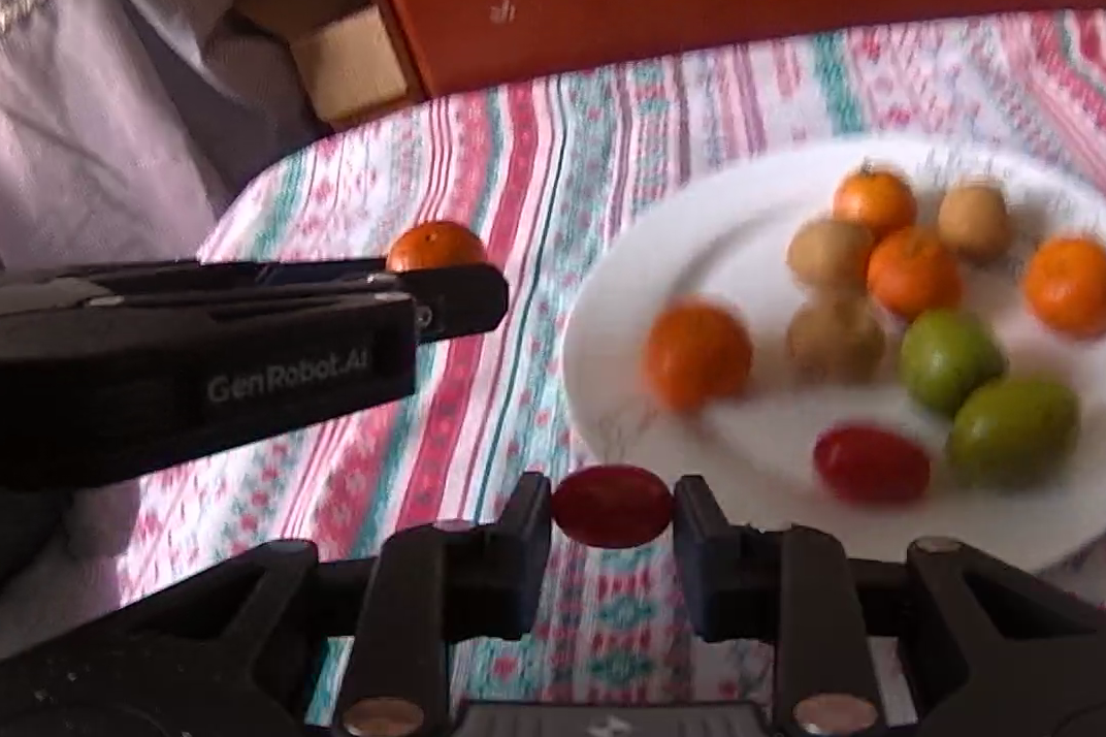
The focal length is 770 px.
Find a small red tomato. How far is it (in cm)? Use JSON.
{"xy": [611, 503], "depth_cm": 13.7}
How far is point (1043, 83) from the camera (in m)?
0.328
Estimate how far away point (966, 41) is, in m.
0.355
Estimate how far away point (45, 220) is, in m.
0.508
